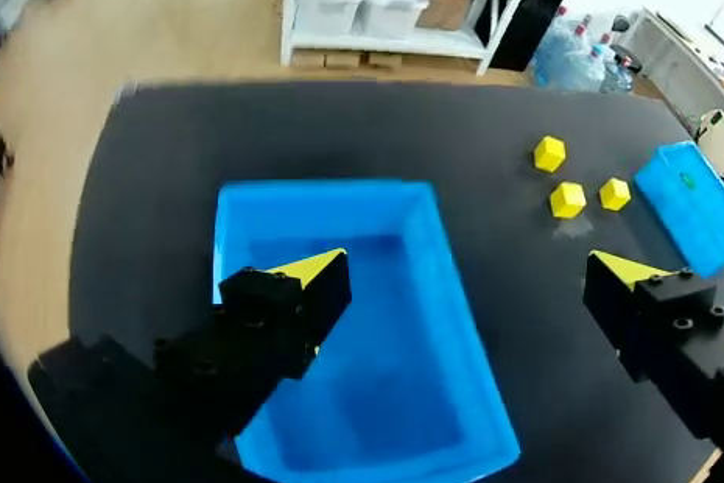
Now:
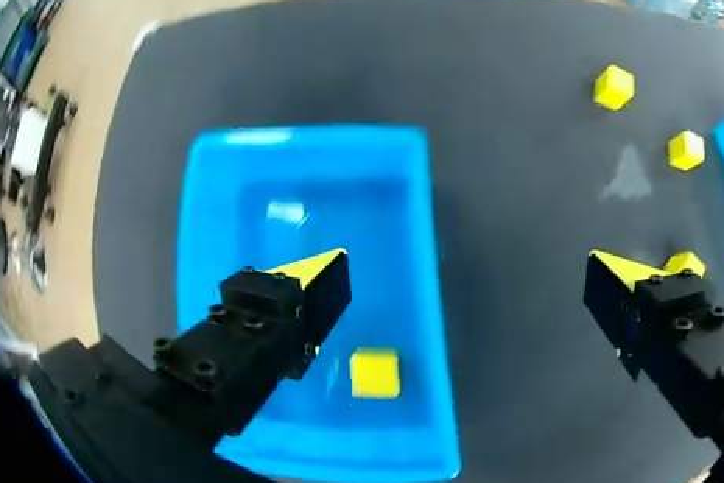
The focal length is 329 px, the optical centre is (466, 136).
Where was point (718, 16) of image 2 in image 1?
[626, 88]
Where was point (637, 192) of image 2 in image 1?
[582, 230]
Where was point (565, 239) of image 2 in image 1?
[533, 271]
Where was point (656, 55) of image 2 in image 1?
[577, 125]
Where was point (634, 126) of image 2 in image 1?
[569, 182]
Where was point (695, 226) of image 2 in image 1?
[634, 251]
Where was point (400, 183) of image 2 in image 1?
[393, 236]
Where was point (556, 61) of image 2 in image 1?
[499, 136]
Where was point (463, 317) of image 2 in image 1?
hidden
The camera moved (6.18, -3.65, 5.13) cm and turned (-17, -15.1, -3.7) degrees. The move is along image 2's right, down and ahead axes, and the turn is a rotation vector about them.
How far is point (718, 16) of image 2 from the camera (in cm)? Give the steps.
Match in image 1: (626, 88)
Lens distortion: too large to triangulate
Depth by eye ≈ 136.0 cm
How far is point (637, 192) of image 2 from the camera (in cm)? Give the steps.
Match in image 1: (582, 230)
Lens distortion: too large to triangulate
Depth by eye ≈ 29.8 cm
